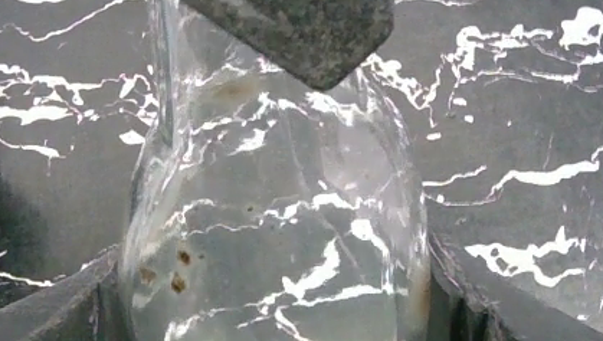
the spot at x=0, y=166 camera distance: 32.2 cm
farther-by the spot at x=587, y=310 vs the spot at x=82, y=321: 18.3 cm
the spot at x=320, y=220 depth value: 10.5 cm
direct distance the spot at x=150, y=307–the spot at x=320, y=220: 3.3 cm
